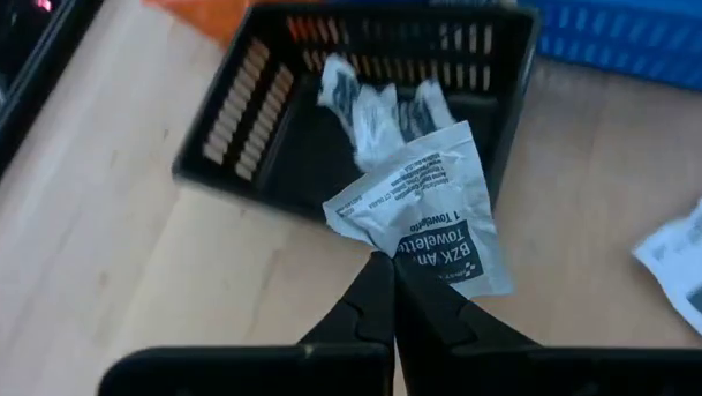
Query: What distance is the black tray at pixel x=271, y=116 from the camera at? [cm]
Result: 23.3 centimeters, roughly.
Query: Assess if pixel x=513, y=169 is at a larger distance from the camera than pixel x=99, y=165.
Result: No.
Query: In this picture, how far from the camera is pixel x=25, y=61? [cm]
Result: It's about 35.3 centimeters away.
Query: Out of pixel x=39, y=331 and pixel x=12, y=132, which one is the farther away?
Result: Pixel x=12, y=132 is more distant.
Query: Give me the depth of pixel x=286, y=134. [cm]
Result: It's roughly 23.9 centimeters from the lens.
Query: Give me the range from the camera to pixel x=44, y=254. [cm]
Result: Estimated at 27.8 centimeters.
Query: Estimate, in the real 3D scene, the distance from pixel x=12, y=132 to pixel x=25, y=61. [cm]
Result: That's roughly 7.2 centimeters.
